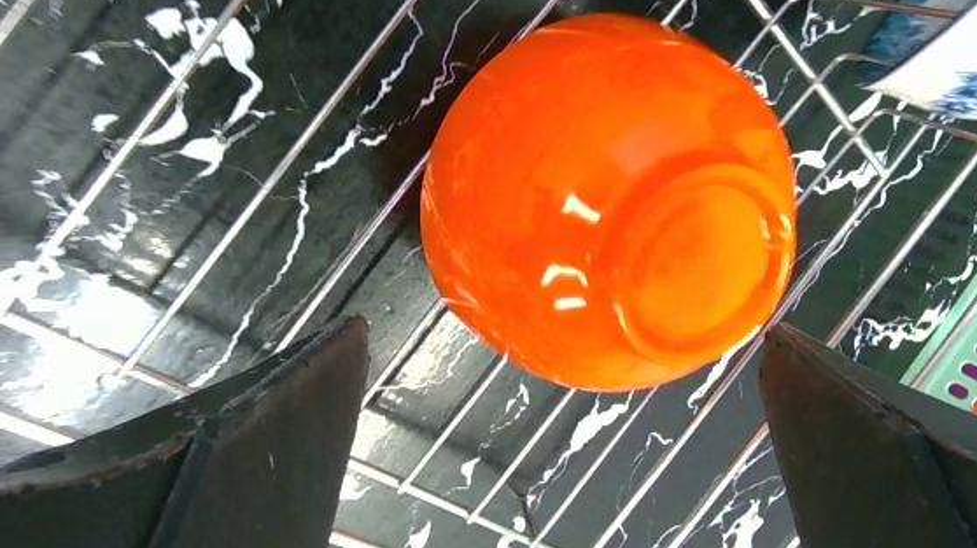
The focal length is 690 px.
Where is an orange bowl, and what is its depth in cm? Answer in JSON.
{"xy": [608, 196], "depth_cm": 15.4}
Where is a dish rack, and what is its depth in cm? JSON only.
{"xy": [916, 135], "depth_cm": 30.6}
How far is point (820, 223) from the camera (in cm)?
29.8
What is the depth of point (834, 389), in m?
0.105
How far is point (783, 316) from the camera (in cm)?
30.7
